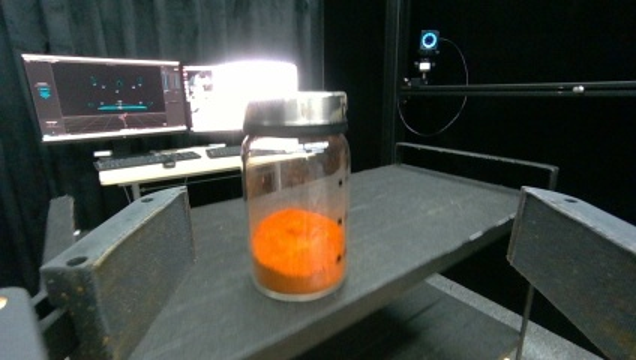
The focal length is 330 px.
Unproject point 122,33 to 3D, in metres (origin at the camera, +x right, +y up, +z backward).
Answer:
(-1.134, 0.855, -1.883)

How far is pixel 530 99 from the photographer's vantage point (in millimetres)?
1048

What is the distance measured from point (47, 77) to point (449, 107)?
6.072 feet

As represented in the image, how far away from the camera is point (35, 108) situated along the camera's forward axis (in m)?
1.52

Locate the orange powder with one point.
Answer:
(297, 249)

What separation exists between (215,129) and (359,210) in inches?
74.05

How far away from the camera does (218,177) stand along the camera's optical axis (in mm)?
1762

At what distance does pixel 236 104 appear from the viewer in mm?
2067

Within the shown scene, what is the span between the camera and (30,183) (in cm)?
176.3

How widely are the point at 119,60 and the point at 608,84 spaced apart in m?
2.04

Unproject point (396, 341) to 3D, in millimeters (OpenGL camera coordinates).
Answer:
(89, -179, -358)

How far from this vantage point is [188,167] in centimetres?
155.5

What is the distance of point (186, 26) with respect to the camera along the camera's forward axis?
2.06 metres

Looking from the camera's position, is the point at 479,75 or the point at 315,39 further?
the point at 315,39

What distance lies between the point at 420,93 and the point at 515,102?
14.88 inches

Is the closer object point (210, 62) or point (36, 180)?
point (36, 180)

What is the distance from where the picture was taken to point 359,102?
1.55m

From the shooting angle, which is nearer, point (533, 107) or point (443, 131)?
point (533, 107)
